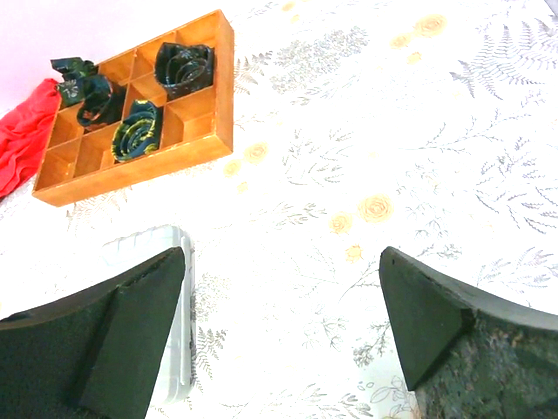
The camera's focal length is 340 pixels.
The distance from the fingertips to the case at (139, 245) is 12.3 in.
